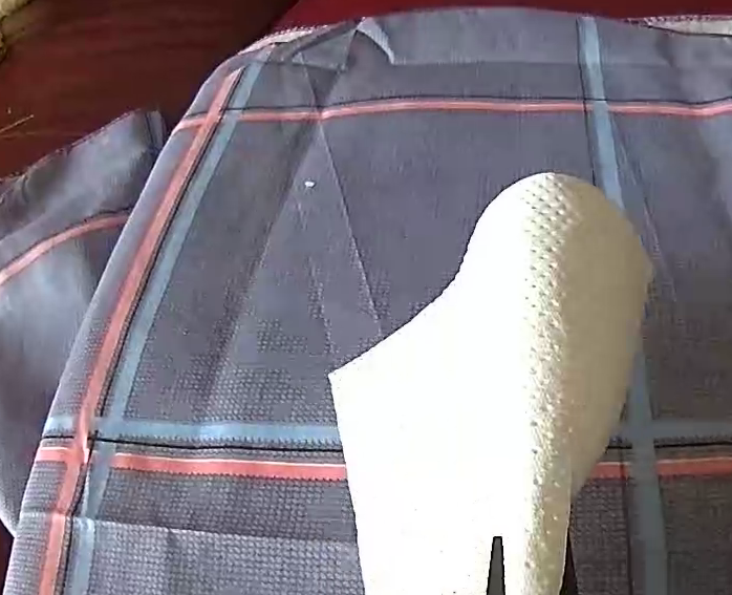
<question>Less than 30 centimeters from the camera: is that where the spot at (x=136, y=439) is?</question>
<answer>yes</answer>
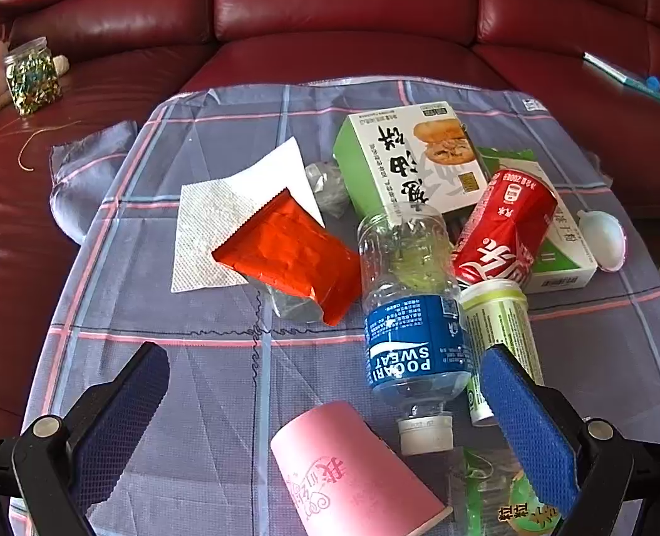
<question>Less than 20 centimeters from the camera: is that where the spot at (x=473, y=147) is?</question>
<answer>no</answer>
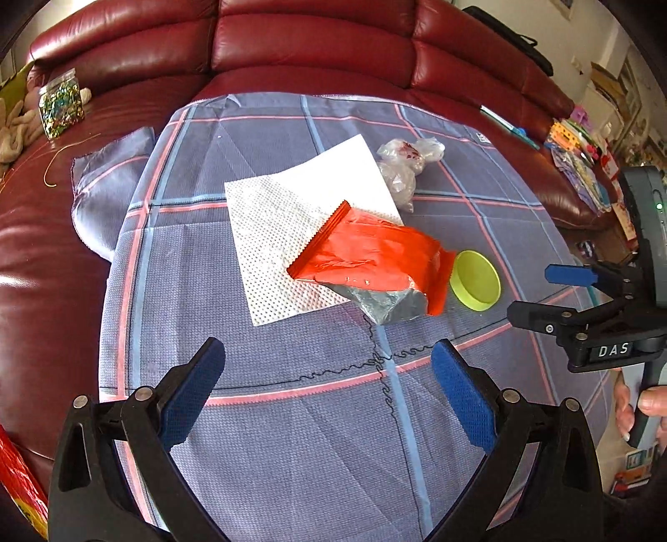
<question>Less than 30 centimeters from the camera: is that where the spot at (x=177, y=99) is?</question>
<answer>no</answer>
